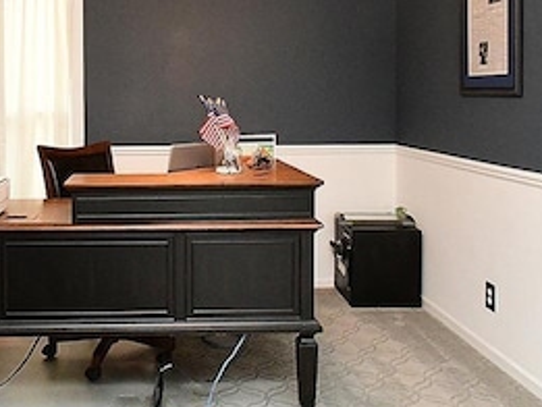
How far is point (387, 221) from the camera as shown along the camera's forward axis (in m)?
4.86

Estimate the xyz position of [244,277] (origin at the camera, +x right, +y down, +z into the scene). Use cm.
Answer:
(-11, 28, 281)

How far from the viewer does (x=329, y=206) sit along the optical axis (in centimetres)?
520

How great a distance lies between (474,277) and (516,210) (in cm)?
60

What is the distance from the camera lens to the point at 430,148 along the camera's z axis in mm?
4611

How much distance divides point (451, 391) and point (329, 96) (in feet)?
7.73

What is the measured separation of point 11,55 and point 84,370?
7.80 ft

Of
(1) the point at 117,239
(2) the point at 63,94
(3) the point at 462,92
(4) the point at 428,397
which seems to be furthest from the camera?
(2) the point at 63,94

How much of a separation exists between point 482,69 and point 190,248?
1950mm

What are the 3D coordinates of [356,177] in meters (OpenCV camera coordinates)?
(0.58, -0.20, 5.19)

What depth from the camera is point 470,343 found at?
4.07 metres

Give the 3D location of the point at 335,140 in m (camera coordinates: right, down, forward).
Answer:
(0.44, -0.46, 5.17)

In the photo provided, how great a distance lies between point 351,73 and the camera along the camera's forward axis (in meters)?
5.13

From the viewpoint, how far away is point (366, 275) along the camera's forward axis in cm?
470

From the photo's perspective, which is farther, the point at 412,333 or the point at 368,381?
the point at 412,333

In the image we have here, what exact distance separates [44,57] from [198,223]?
2646mm

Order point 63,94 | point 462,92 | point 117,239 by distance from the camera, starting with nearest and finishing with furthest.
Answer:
1. point 117,239
2. point 462,92
3. point 63,94

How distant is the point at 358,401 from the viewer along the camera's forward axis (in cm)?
326

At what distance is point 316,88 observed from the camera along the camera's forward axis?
510 cm

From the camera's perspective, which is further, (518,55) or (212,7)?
(212,7)

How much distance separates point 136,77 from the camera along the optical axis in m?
4.89

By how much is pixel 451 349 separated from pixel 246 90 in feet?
7.09

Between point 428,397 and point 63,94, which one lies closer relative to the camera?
point 428,397
